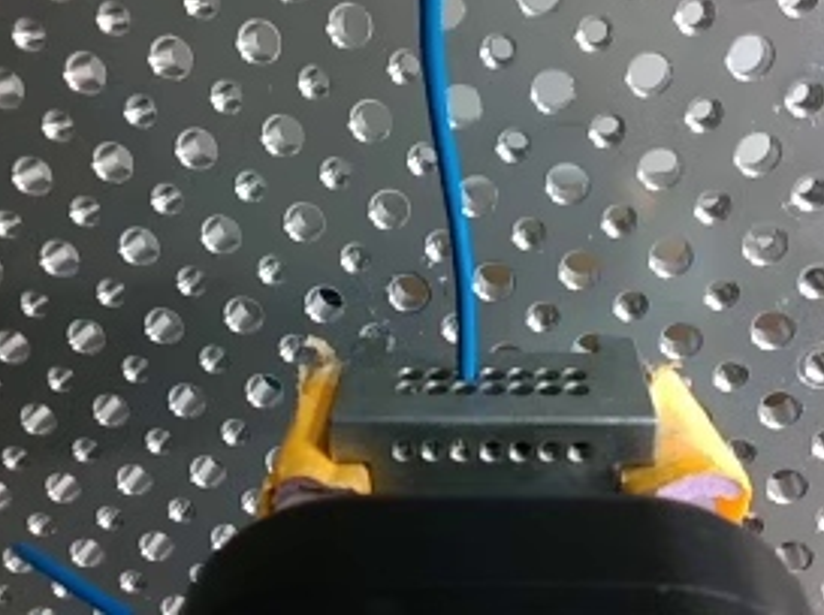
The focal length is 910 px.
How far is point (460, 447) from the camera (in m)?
0.117
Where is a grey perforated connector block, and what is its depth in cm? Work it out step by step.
Location: (529, 432)
Edges: (332, 427), (652, 415)
Size in pixels = √((652 - 332)² + (427 - 415)²) = 320 px
Actual size ≈ 4.0 cm
Depth = focal length · actual size / size in pixels = 910 · 4.0 / 320 = 11.4 cm
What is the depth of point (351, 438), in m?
0.116
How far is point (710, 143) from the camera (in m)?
0.191
